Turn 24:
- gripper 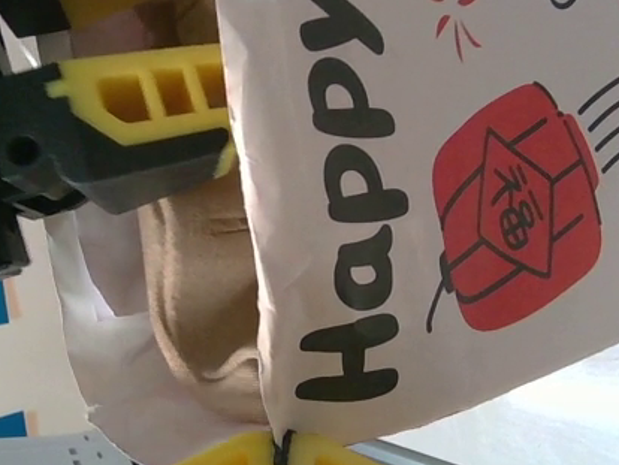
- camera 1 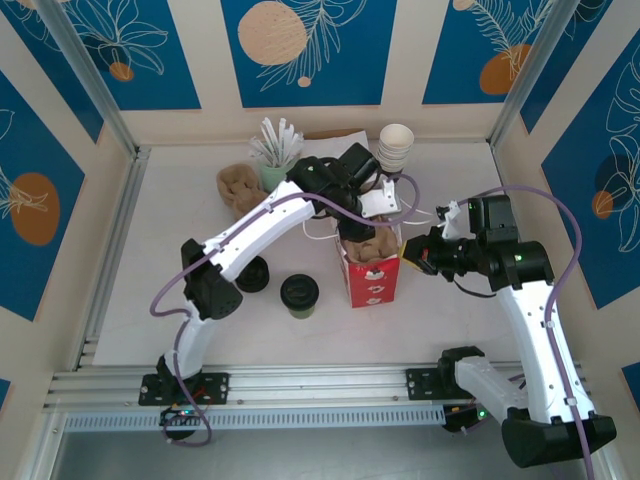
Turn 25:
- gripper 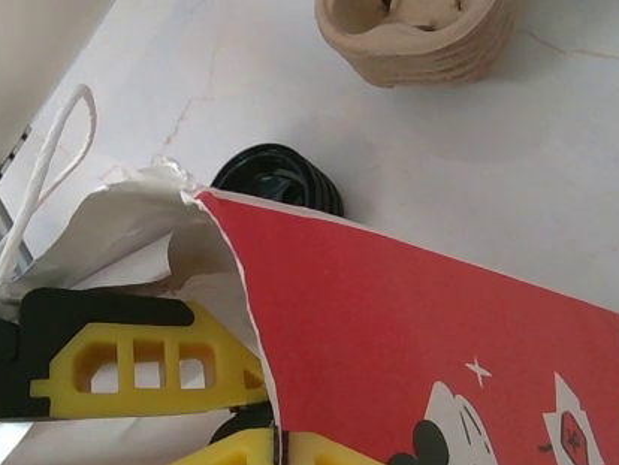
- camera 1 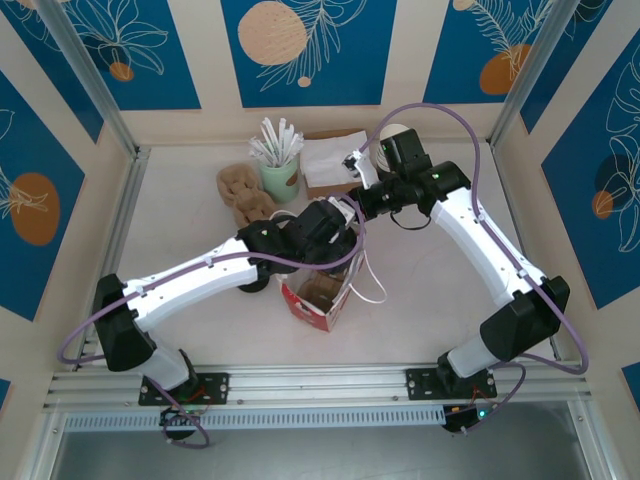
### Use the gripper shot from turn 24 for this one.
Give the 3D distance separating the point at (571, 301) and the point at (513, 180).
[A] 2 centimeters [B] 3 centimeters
B

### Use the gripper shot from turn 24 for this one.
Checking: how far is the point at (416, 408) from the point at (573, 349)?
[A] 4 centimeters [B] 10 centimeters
A

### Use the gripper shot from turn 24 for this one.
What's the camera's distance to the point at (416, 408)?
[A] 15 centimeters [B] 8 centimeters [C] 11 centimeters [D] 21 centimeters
C

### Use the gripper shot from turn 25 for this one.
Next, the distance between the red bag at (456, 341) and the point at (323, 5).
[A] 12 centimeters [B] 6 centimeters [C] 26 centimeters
C

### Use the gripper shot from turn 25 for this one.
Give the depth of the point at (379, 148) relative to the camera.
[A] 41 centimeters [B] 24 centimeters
A

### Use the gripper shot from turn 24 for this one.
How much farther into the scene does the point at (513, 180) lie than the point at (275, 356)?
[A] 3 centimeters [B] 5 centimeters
A

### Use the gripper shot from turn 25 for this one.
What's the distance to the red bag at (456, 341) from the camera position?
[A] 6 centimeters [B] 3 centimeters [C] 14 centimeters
C

